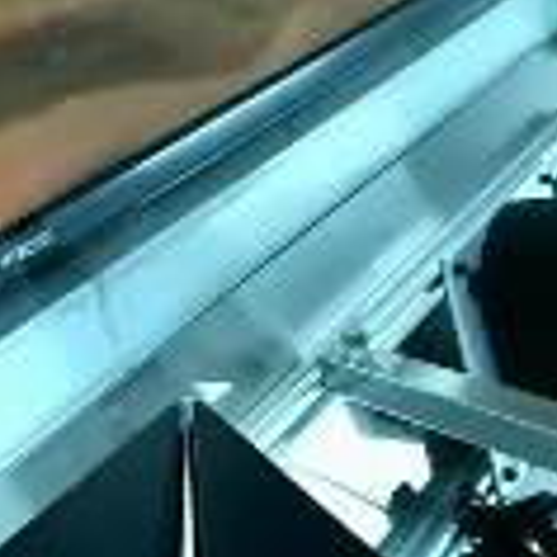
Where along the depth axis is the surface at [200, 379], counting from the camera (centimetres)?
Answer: roughly 47.6 cm
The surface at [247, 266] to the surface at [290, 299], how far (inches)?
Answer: roughly 1.5 in
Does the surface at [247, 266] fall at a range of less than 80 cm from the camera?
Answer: yep
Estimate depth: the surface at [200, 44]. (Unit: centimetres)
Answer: roughly 50.0 cm
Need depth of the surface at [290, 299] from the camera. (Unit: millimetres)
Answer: roughly 531 mm
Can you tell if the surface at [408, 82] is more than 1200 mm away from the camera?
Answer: nope
